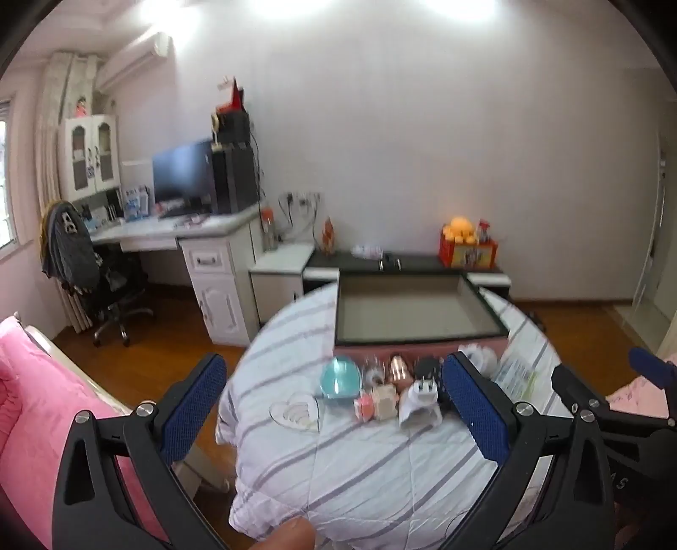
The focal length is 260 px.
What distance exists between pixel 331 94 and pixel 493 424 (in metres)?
1.63

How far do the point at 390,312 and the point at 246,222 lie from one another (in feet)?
3.55

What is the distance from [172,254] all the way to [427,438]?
2.21 meters

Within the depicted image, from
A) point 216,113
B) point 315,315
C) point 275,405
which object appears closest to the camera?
point 275,405

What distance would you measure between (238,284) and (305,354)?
989 mm

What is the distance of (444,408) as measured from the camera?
293 mm

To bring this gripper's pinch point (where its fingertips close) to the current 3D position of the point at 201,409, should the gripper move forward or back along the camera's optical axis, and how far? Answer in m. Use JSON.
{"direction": "back", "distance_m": 0.050}

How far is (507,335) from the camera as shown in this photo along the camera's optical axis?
343 mm

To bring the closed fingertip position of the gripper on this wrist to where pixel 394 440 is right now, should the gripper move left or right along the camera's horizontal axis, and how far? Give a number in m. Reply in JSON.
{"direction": "right", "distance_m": 0.074}

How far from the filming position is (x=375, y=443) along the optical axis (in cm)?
26.2

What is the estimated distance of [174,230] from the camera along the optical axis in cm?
115.8

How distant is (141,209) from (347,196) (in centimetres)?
167.9

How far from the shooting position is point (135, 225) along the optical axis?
1455 mm

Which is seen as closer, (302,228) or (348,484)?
(348,484)

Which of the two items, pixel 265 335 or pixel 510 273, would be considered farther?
pixel 510 273

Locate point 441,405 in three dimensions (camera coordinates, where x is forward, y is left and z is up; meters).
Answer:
(0.300, -0.147, -0.170)

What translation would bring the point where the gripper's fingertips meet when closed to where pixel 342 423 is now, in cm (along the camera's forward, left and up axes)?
(16.0, -1.3, -14.6)

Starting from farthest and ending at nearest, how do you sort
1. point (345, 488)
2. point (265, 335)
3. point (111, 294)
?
point (111, 294)
point (265, 335)
point (345, 488)

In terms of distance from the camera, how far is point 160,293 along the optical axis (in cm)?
201.9

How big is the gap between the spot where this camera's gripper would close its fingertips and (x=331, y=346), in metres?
0.31

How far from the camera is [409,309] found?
1.688 ft

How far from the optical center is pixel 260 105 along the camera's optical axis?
51.66 inches

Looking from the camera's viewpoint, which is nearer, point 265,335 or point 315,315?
point 265,335

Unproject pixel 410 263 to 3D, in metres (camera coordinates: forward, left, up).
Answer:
(1.478, -0.454, 0.088)

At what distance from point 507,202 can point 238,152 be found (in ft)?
5.48

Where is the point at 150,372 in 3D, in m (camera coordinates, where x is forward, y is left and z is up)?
(1.197, 1.080, -0.553)

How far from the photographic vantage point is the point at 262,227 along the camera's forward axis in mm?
1536
